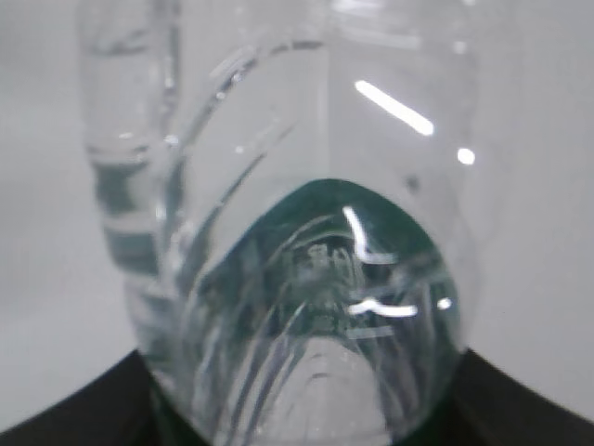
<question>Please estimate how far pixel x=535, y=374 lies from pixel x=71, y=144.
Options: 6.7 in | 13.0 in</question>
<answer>13.0 in</answer>
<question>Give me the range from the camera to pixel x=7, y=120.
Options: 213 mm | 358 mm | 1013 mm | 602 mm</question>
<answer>213 mm</answer>
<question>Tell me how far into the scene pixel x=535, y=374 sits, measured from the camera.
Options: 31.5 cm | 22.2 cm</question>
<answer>31.5 cm</answer>
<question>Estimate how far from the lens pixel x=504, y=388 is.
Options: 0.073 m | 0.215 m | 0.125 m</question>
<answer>0.073 m</answer>
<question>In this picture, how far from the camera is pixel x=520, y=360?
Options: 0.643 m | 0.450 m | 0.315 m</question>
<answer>0.315 m</answer>
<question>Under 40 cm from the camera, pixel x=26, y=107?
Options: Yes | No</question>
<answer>Yes</answer>
